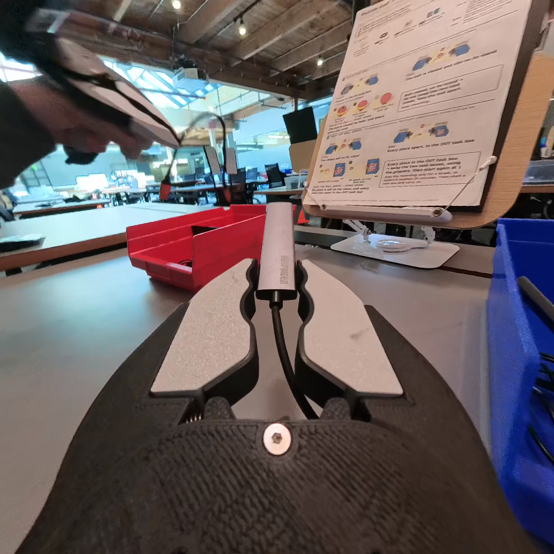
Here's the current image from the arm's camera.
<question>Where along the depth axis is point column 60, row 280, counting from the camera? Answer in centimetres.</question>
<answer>~50.0 cm</answer>
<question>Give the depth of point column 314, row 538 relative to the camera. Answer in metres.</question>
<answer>~0.038 m</answer>
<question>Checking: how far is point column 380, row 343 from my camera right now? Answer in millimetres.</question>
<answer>~77 mm</answer>
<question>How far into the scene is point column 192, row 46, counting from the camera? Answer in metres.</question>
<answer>~4.280 m</answer>
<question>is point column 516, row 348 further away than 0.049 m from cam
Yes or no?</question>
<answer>yes</answer>
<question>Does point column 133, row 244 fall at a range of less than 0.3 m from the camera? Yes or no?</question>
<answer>no</answer>
